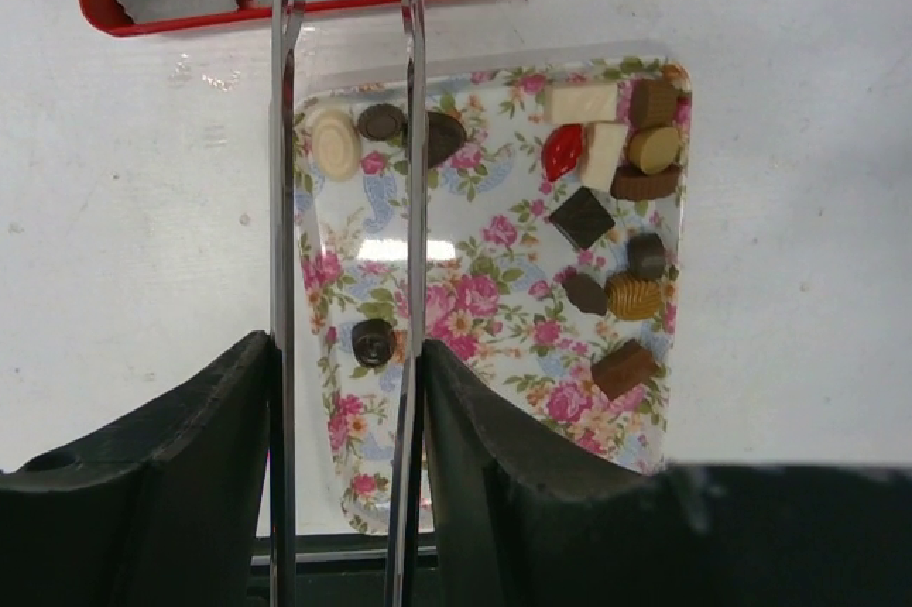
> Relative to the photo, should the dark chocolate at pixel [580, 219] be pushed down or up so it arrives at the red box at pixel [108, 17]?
Up
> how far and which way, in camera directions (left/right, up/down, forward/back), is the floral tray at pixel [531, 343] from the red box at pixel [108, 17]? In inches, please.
Right: 8.6 inches, down: 6.2 inches, forward: 4.1 inches
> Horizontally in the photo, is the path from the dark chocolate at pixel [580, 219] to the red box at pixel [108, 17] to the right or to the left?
Left
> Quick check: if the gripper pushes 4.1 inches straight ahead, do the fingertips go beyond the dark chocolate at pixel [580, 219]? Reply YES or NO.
NO
